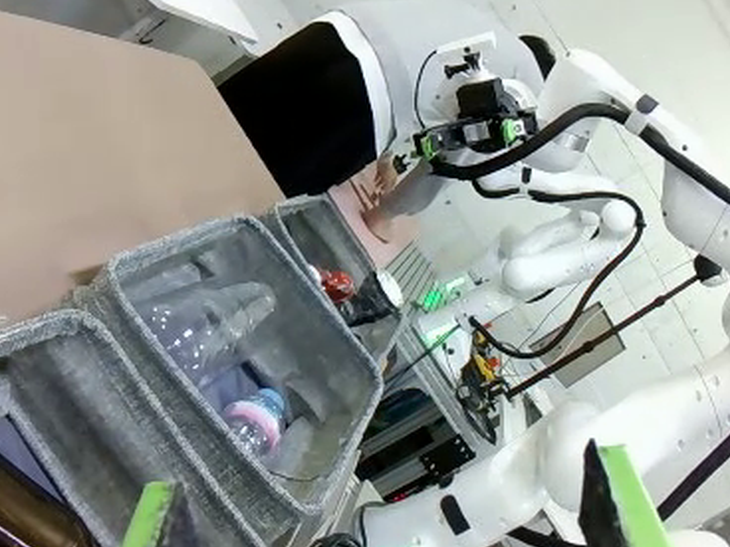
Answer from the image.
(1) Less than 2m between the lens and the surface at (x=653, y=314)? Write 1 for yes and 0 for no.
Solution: 0
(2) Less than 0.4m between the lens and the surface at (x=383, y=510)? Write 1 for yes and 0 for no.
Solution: 0
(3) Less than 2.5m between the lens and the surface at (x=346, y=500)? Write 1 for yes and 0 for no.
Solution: 1
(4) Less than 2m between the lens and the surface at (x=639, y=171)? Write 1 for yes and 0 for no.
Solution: 0
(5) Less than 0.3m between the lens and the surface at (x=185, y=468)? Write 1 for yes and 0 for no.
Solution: 0
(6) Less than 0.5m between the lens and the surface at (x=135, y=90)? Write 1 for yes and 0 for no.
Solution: 0
